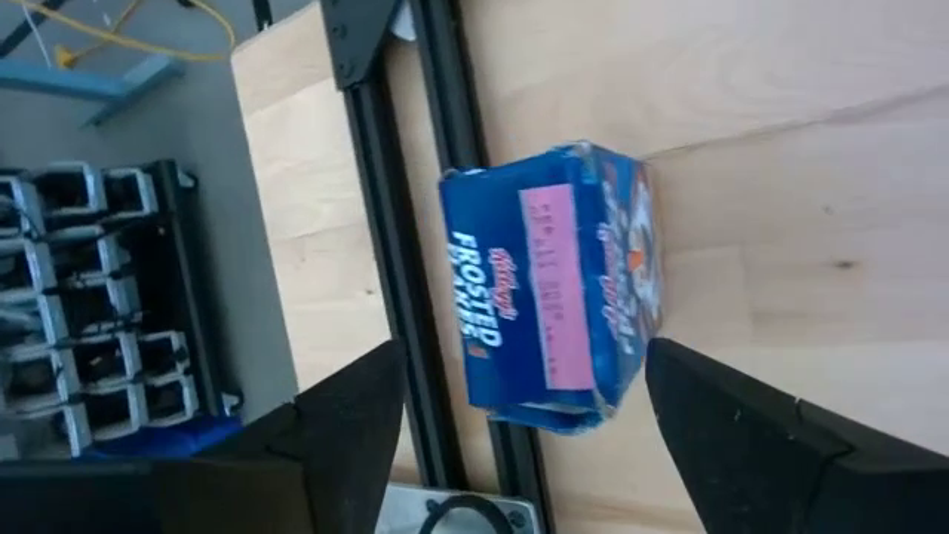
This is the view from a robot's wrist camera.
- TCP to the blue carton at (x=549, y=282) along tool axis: 2.1 cm
